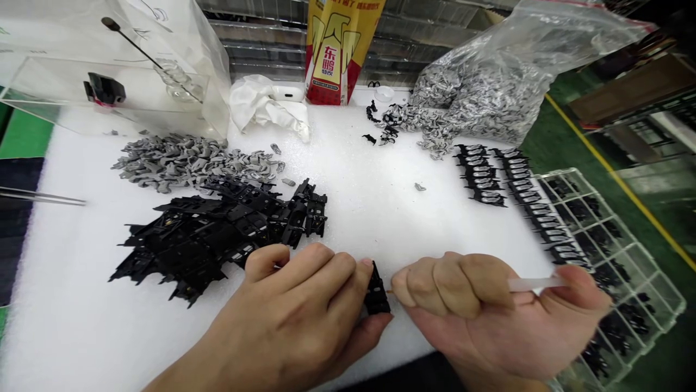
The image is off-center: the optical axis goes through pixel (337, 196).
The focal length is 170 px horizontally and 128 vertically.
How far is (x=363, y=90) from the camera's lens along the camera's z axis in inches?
11.41

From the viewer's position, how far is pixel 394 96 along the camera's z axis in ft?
0.984

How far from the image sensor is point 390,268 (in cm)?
18.2

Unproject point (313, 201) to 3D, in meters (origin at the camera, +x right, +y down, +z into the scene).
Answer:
(-0.025, 0.007, 0.182)

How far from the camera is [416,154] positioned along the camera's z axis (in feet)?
0.791

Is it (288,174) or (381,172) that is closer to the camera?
(288,174)

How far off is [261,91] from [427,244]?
0.288 metres

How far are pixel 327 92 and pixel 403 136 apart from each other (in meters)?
0.128

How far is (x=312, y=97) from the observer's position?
9.39 inches

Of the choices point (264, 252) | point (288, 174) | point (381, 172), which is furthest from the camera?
point (381, 172)

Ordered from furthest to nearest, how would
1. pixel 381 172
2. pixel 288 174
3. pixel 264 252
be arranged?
1. pixel 381 172
2. pixel 288 174
3. pixel 264 252

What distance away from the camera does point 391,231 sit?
0.197 metres

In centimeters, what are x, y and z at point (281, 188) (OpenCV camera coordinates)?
(-6.0, -1.3, 18.7)

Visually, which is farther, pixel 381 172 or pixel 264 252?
pixel 381 172

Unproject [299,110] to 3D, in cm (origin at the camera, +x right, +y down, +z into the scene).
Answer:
(-4.7, -14.4, 21.5)

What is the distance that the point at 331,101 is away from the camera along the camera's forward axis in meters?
0.237

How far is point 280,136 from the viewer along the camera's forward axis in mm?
210

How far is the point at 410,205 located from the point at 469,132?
0.178 metres

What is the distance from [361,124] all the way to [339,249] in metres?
0.214

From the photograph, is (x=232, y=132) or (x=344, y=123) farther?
(x=344, y=123)

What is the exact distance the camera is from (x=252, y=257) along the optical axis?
116 mm

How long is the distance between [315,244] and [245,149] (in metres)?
0.162

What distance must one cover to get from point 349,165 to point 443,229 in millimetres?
154
